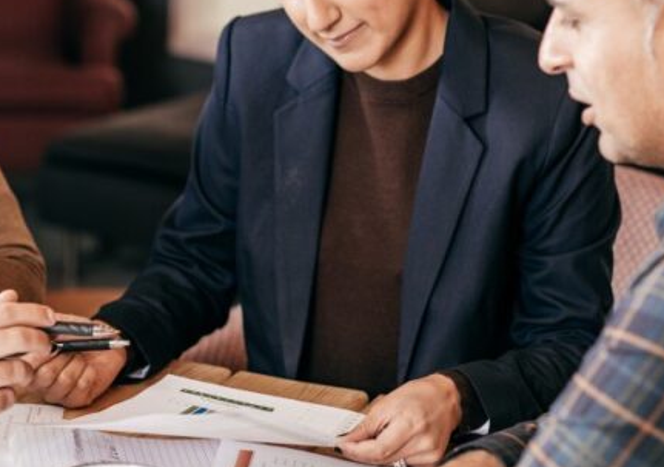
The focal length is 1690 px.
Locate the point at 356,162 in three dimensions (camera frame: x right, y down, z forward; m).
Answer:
(0.03, -0.09, 2.16)

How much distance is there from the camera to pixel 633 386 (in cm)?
117

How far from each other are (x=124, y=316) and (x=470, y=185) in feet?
1.46

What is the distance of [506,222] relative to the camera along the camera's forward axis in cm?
204

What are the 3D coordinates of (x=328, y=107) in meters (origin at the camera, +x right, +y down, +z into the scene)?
(0.00, -0.16, 2.13)

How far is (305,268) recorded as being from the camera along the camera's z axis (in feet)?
6.97

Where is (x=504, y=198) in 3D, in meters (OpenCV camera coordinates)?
(0.21, -0.04, 2.03)

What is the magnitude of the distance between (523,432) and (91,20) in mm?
3884

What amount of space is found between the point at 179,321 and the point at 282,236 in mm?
180

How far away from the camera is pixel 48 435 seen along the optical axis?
164 cm

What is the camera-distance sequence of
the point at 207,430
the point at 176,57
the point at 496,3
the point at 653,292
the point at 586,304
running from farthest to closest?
the point at 176,57 > the point at 496,3 > the point at 586,304 > the point at 207,430 > the point at 653,292

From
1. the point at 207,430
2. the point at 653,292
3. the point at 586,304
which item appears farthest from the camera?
the point at 586,304

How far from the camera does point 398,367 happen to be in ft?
6.93

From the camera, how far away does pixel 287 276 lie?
6.98ft

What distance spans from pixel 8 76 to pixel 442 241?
3.20 metres

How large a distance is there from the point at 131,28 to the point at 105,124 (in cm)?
90

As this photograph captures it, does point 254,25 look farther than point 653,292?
Yes

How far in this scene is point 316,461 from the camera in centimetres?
164

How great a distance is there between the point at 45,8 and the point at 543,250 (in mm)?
3575

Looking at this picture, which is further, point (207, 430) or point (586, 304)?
point (586, 304)

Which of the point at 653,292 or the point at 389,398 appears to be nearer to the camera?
the point at 653,292

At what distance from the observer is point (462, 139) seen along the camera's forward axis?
2.04 metres

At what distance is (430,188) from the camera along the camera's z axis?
2050 millimetres
